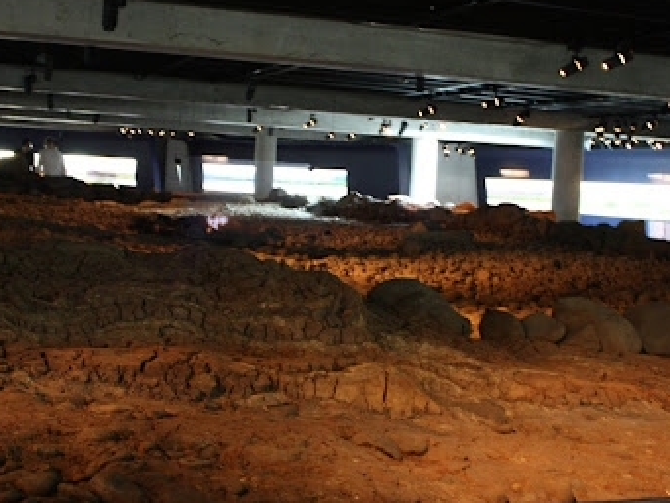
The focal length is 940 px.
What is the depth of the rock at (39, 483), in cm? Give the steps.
Endpoints: (13, 484), (59, 481)
Real span ~ 24.2 cm
Span in the image = sqrt((59 - 13)**2 + (484 - 481)**2) = 46 px
Depth = focal length * real span / span in the image = 940 * 24.2 / 46 = 494.5 cm
